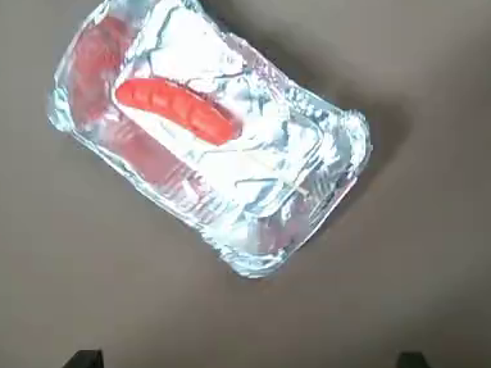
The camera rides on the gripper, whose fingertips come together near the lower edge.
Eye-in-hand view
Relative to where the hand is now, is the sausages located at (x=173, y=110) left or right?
Left

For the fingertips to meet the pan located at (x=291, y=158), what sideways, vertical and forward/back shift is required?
1.3 cm right, 5.1 cm up and 24.9 cm forward

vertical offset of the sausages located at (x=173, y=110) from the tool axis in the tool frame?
8.9 cm up

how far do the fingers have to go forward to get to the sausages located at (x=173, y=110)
25.6 cm

